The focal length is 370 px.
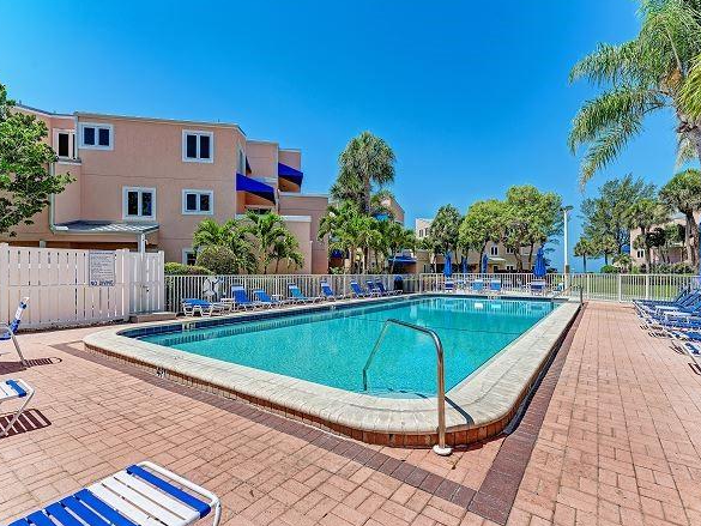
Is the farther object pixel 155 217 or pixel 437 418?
pixel 155 217

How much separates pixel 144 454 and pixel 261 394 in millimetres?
1441

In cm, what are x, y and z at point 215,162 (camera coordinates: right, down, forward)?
(-816, -605, 2237)

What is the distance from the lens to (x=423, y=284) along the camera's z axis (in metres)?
27.2

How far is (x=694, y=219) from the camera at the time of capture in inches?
1382

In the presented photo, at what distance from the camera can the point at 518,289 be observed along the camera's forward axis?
25417mm

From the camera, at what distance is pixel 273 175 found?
28.7 meters

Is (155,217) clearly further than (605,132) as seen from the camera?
Yes

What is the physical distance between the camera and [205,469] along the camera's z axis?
125 inches

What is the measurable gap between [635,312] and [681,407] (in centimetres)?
1267

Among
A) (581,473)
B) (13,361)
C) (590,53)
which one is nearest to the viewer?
(581,473)

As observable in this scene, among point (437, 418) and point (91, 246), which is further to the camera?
point (91, 246)

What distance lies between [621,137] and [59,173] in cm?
2722

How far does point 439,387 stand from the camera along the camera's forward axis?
351cm

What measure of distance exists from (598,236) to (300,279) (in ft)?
171

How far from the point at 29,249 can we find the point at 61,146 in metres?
17.9

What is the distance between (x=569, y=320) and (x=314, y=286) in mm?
11718

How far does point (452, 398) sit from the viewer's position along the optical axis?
441 centimetres

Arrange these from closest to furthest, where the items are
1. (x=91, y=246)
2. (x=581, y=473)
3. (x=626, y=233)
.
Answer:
(x=581, y=473), (x=91, y=246), (x=626, y=233)

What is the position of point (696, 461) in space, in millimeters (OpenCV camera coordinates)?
(3159, 1815, 3421)

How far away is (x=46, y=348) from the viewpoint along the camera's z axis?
310 inches

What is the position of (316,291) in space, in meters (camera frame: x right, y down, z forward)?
(-1.77, 1.51, 19.48)

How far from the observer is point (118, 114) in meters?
20.9
